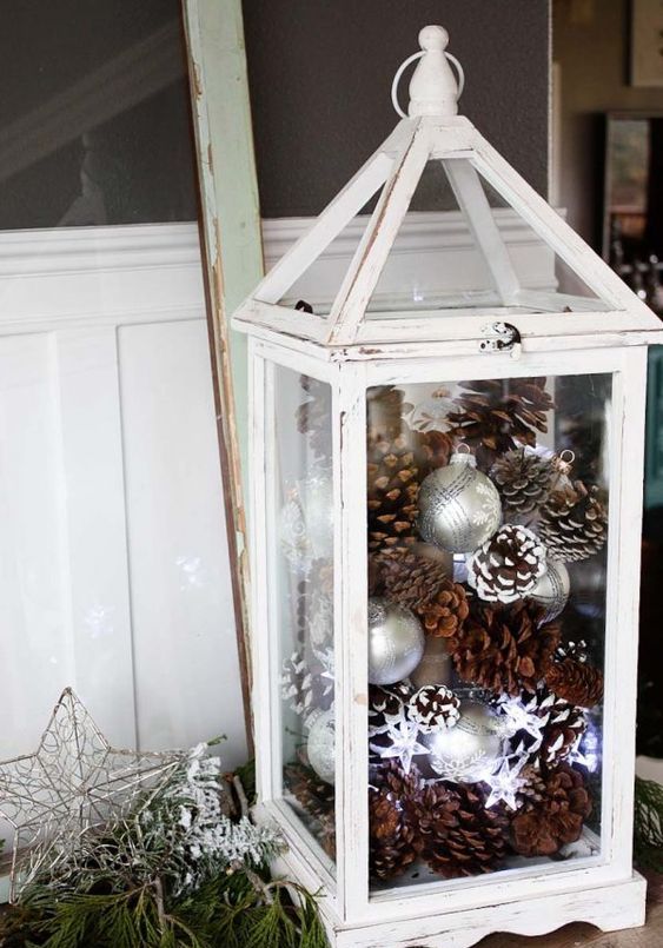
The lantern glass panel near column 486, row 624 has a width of 0.2 metres.
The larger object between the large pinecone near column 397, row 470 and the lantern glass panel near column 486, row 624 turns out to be the lantern glass panel.
